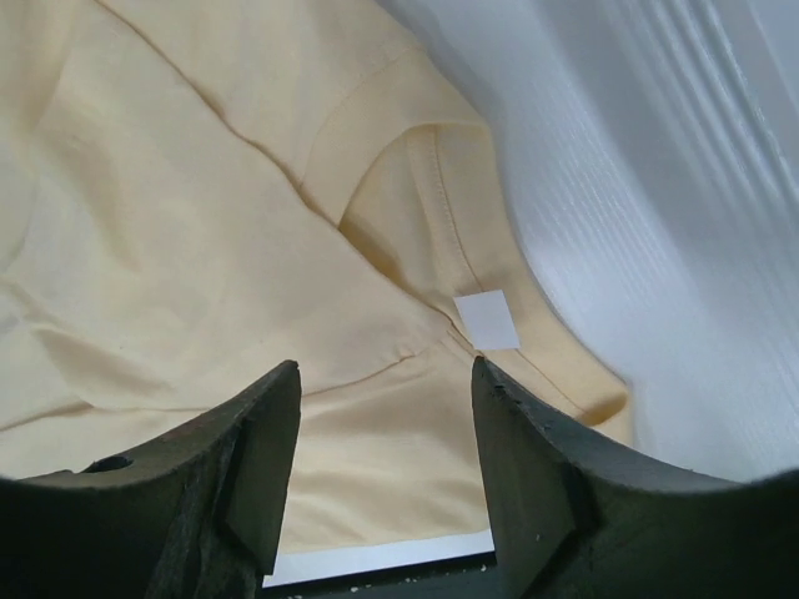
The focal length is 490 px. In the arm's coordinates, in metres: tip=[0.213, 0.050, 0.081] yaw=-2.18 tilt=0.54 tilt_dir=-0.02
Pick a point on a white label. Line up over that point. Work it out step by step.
White label: pixel (487, 320)
Going straight down, the gripper lands at: (440, 287)
Gap right in the picture: about 0.022 m
Gap up in the picture: about -0.010 m
Picture right, in the arm's axes = (cos(yaw), sin(yaw)) = (cos(-2.18), sin(-2.18)) = (-0.572, -0.820)
Picture up, in the arm's axes = (-sin(yaw), cos(yaw)) = (0.820, -0.572)
Move = gap right * picture right + gap up * picture up = 0.022 * (-0.572, -0.820) + (-0.010) * (0.820, -0.572) = (-0.021, -0.012) m
Goal = tip + move = (0.213, 0.050) + (-0.021, -0.012) = (0.192, 0.038) m
Length of the move = sqrt((-0.021)^2 + (-0.012)^2) = 0.024 m
Already lined up (within 0.02 m)? 0.024 >= 0.02, so no
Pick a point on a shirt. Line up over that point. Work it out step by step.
Shirt: pixel (186, 250)
Going straight down, the gripper lands at: (440, 287)
Gap right in the picture: about -0.127 m
Gap up in the picture: about 0.004 m
Picture right, in the arm's axes = (cos(yaw), sin(yaw)) = (cos(-2.18), sin(-2.18)) = (-0.572, -0.820)
Picture up, in the arm's axes = (-sin(yaw), cos(yaw)) = (0.820, -0.572)
Move = gap right * picture right + gap up * picture up = -0.127 * (-0.572, -0.820) + 0.004 * (0.820, -0.572) = (0.076, 0.102) m
Goal = tip + move = (0.213, 0.050) + (0.076, 0.102) = (0.289, 0.152) m
Length of the move = sqrt(0.076^2 + 0.102^2) = 0.127 m
Already lined up (within 0.02 m)? 0.127 >= 0.02, so no
